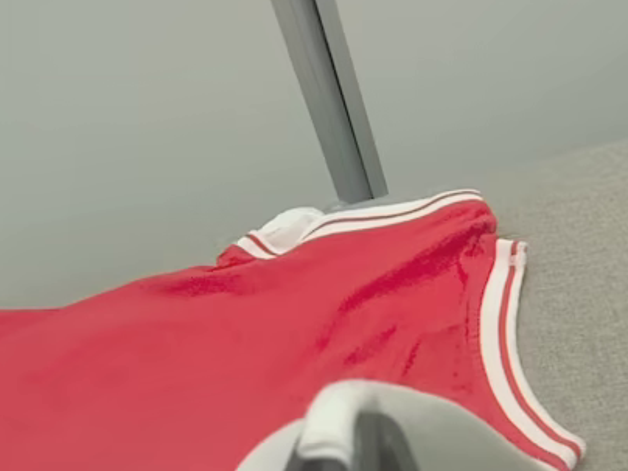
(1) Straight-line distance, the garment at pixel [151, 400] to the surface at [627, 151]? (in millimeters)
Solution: ~335 millimeters.
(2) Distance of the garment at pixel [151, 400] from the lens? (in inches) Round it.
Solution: ~15 inches.
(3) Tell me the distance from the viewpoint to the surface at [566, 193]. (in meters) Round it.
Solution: ~0.46 meters.
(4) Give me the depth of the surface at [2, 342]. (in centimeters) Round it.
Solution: ~47 centimeters.
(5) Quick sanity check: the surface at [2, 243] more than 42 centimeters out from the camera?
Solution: Yes.
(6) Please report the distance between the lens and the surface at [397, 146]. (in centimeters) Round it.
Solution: ~84 centimeters.
